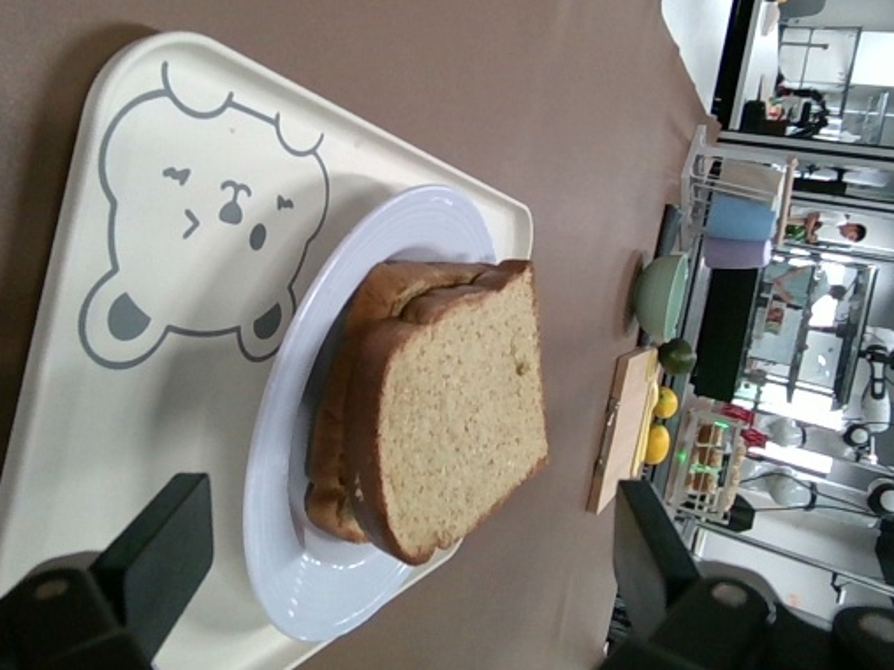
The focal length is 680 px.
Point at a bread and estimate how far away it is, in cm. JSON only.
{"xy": [442, 428], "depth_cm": 29.8}
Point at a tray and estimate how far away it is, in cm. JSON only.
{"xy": [219, 178], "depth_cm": 24.9}
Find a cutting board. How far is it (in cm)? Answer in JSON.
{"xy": [634, 396], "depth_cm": 106.2}
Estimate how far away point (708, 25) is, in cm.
116.1
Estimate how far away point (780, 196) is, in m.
1.167
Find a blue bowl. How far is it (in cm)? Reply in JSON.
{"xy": [660, 287], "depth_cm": 96.5}
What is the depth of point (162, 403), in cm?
24.5
